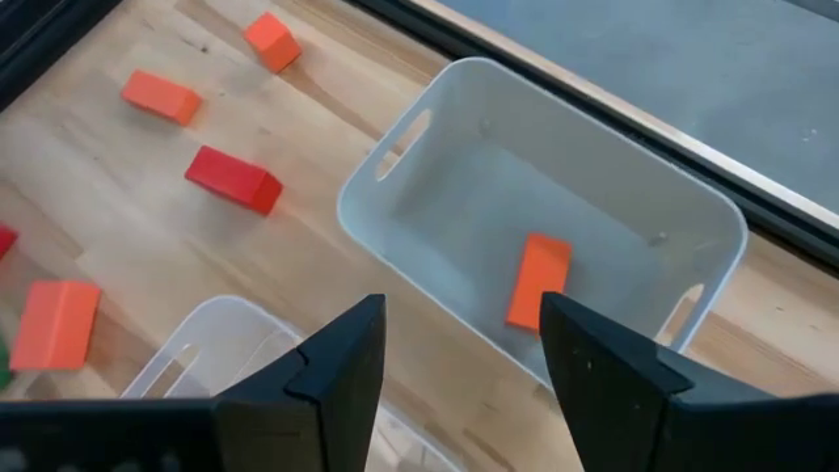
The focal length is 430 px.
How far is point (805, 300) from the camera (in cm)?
28.1
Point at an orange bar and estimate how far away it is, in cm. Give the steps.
Pixel: (546, 260)
Opposite edges: (528, 328), (551, 239)
Size in pixels = √((551 - 528)² + (328 - 239)²) = 92 px
Actual size ≈ 6.0 cm
Distance = focal length · actual size / size in pixels = 430 · 6.0 / 92 = 28.0 cm
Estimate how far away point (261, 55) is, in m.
0.353
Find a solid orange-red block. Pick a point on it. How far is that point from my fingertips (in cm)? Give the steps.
Where the fingertips would meet: pixel (468, 309), depth ≈ 10.9 cm
Solid orange-red block: pixel (57, 320), depth ≈ 29.2 cm
Ahead = object depth - fingertip depth = 29.2 - 10.9 = 18.3 cm
Right of the fingertips ≈ -26.8 cm
Down from the fingertips ≈ 3.9 cm
Straight-line distance = √(ahead² + right² + down²) = √(18.3² + (-26.8)² + 3.9²) = 32.7 cm
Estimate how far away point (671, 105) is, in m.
1.266
